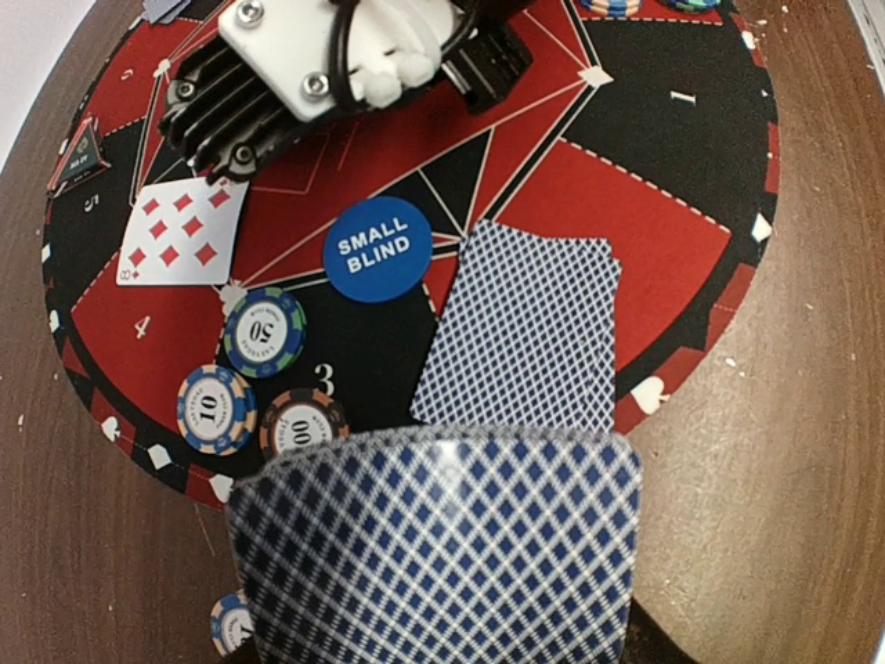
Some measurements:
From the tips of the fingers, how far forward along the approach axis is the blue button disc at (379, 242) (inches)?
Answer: 5.1 inches
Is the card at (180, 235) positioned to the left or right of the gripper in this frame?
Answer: Left
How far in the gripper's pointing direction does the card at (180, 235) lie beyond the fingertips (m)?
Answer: 0.151 metres
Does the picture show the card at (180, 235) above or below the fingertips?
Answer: Above
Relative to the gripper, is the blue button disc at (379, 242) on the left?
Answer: Yes
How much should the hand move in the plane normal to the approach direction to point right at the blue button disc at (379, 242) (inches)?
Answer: Left 1.3 inches, up 1.9 inches
